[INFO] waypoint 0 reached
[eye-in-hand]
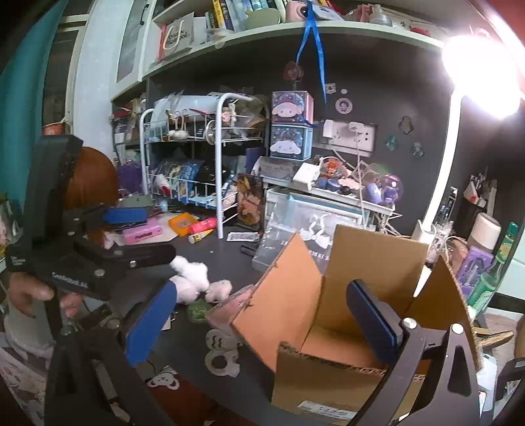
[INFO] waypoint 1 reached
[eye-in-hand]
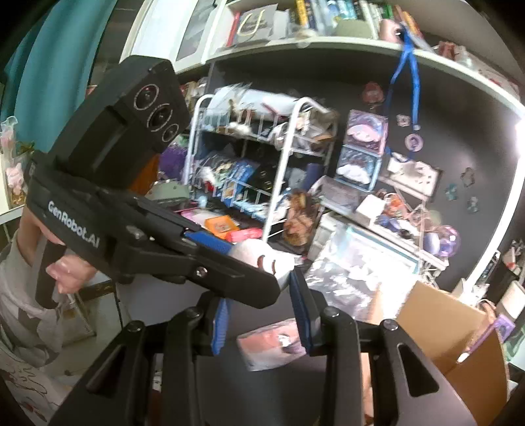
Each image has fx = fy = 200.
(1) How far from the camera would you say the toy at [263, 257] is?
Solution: Roughly 11.2 centimeters.
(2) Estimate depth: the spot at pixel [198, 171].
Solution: Roughly 60.6 centimeters.
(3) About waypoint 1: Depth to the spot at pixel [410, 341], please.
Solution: Roughly 5.2 centimeters.
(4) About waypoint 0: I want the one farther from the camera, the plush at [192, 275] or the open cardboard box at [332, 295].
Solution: The plush.
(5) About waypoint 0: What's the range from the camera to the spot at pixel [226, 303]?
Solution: Roughly 31.6 centimeters.
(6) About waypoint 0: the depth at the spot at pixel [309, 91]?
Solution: Roughly 50.1 centimeters.
